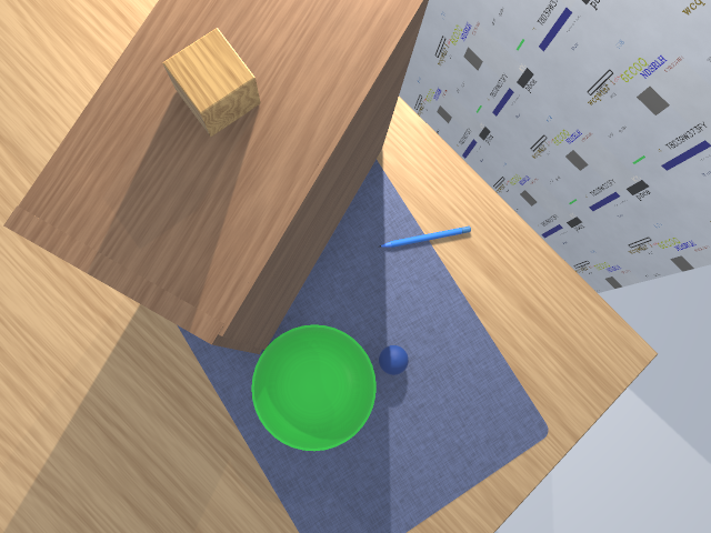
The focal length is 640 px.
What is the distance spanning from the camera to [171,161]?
1.579 ft

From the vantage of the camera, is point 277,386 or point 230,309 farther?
point 277,386

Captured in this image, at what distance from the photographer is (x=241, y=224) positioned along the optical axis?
1.566 feet

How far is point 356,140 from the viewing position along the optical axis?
58.8 centimetres

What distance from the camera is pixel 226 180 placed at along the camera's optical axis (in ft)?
1.580

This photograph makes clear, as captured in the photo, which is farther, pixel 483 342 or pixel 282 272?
pixel 483 342

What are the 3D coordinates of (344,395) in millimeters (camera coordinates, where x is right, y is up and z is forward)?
(-14, -173, 860)

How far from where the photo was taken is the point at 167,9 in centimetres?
49.9

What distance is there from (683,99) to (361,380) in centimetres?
55.8

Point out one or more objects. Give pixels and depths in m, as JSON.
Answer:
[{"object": "bowl", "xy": [313, 388], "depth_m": 0.861}, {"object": "cube", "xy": [213, 81], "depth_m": 0.445}, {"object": "ball", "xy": [393, 360], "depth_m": 0.837}, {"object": "pen", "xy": [427, 237], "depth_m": 0.897}]

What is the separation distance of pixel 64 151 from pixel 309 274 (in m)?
0.448

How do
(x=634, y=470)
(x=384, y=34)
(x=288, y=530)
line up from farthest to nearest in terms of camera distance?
(x=634, y=470) → (x=288, y=530) → (x=384, y=34)

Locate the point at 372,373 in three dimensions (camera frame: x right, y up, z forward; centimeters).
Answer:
(2.2, -13.7, 82.3)

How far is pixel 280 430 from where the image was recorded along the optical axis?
32.30 inches

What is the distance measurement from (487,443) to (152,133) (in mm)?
610

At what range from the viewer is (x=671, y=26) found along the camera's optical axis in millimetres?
765

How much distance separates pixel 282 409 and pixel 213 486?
0.439 ft

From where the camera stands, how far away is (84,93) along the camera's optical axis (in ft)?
2.976
